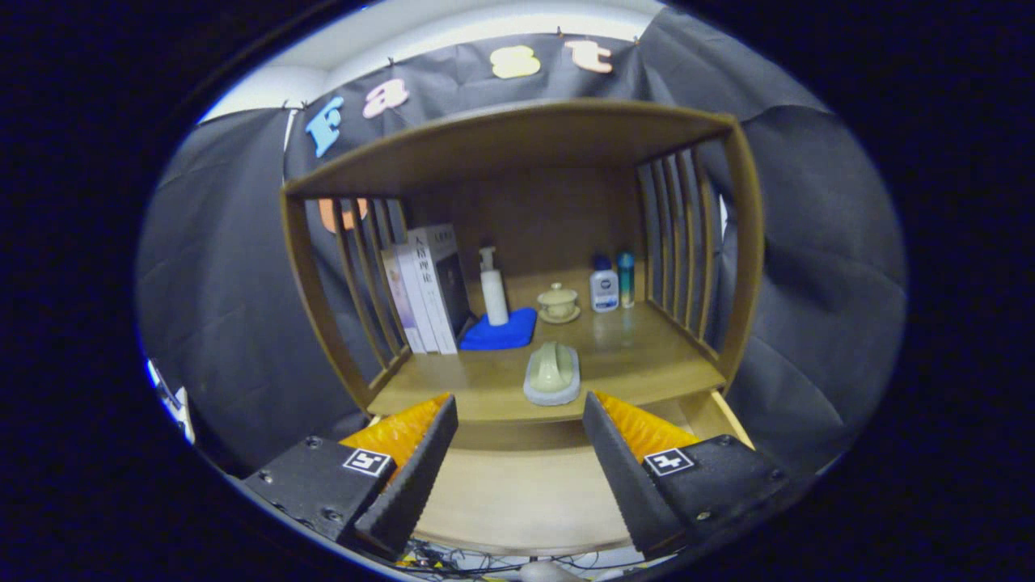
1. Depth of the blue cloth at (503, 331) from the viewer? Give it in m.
0.511 m
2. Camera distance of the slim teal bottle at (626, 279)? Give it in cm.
54.8 cm
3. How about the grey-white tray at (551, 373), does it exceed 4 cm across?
yes
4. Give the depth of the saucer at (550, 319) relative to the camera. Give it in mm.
548 mm
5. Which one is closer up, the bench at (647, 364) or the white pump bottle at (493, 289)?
the bench
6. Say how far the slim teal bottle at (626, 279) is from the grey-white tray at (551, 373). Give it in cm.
33.8 cm
